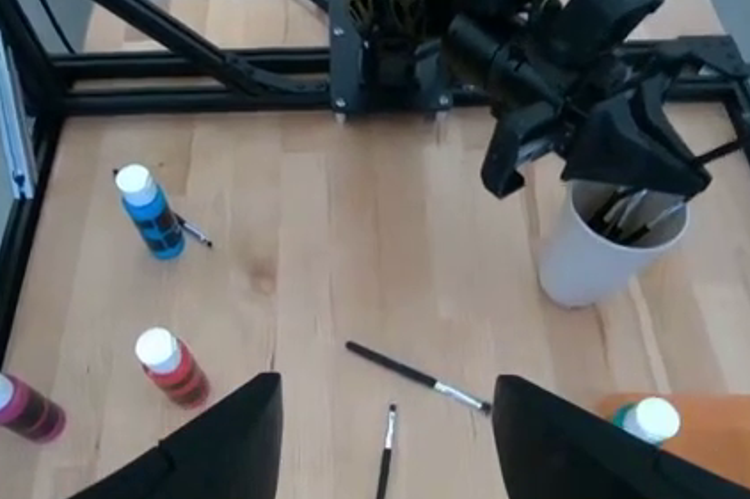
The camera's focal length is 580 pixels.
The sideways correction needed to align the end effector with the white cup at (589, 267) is 17.9 cm right.
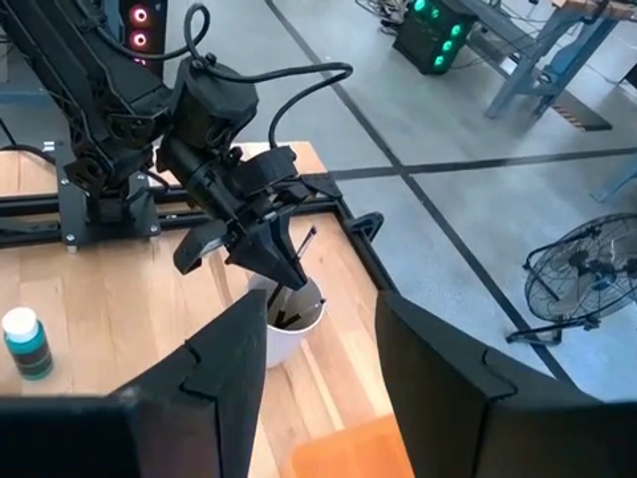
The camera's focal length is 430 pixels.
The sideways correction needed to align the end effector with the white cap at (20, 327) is 25.7 cm left.
